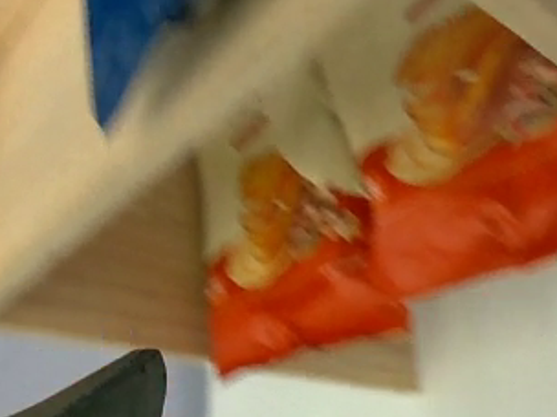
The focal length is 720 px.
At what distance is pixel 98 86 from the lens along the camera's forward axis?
28.5cm

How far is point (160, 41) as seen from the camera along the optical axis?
259mm

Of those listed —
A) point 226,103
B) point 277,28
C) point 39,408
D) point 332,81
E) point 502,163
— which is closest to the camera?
point 39,408

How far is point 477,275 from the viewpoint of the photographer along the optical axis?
14.96 inches

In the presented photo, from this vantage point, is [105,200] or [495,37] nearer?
[105,200]

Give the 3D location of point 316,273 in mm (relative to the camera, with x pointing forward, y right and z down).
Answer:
(466, 25, 43)

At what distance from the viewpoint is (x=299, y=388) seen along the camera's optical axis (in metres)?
0.85

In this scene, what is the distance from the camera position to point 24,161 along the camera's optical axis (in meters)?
0.42

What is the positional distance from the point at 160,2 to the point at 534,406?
0.49 meters

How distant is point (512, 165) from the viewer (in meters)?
0.36

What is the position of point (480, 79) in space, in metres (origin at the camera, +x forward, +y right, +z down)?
(0.382, 0.109, -0.069)

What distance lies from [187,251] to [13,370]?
1.390 ft

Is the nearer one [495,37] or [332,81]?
[495,37]

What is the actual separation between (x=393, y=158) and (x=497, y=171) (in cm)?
6.6

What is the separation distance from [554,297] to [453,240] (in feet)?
0.90

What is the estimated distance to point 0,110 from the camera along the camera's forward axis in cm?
49.3

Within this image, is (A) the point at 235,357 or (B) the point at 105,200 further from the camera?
(A) the point at 235,357

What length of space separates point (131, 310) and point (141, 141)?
0.26m

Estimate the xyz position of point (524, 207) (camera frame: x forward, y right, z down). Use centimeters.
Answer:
(35.2, 12.5, -0.1)

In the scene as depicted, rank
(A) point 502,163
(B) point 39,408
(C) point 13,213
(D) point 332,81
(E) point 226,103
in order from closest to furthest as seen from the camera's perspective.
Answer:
(B) point 39,408, (E) point 226,103, (A) point 502,163, (C) point 13,213, (D) point 332,81

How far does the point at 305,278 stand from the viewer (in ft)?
1.57

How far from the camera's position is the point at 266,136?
1.711ft

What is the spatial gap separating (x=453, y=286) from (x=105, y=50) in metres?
0.22
